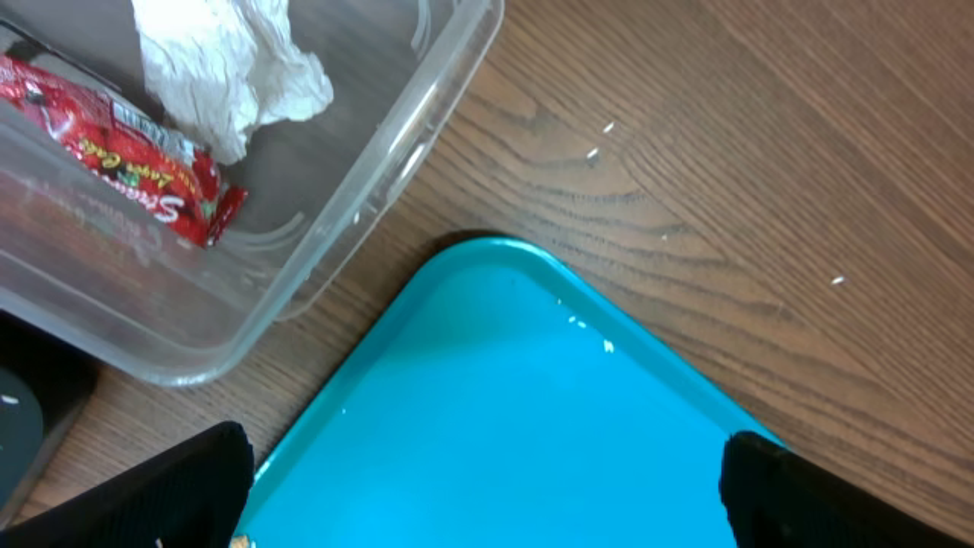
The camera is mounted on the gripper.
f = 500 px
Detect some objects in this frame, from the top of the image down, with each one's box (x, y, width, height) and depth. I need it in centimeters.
1. clear plastic container: [0, 0, 504, 385]; 21.8 cm
2. crumpled white tissue: [132, 0, 201, 164]; 17.8 cm
3. red candy wrapper: [0, 56, 247, 191]; 19.4 cm
4. blue plastic tray: [239, 239, 536, 309]; 26.0 cm
5. black plastic object: [0, 312, 96, 216]; 19.8 cm

